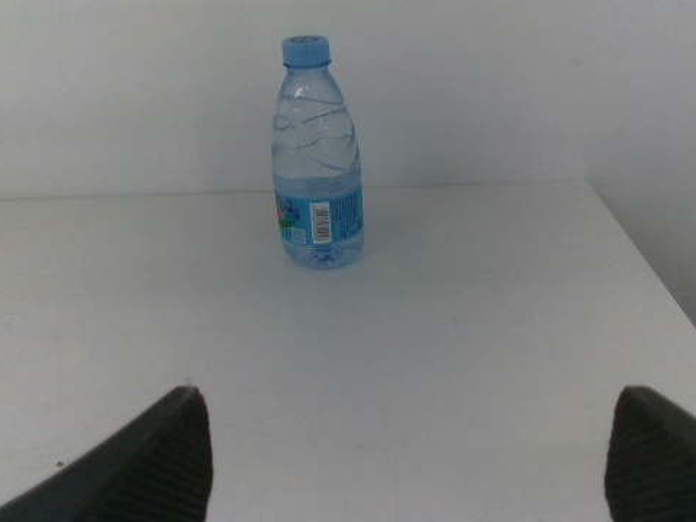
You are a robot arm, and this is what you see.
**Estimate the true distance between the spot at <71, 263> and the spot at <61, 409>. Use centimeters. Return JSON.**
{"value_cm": 18.4}

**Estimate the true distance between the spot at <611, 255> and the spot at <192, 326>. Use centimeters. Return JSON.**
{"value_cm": 32.0}

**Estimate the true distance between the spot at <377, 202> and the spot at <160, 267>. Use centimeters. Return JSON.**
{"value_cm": 20.8}

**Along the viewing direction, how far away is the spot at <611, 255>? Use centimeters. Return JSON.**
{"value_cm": 50.7}

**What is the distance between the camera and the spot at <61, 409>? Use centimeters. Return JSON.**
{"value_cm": 37.9}

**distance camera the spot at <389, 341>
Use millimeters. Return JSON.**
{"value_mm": 422}

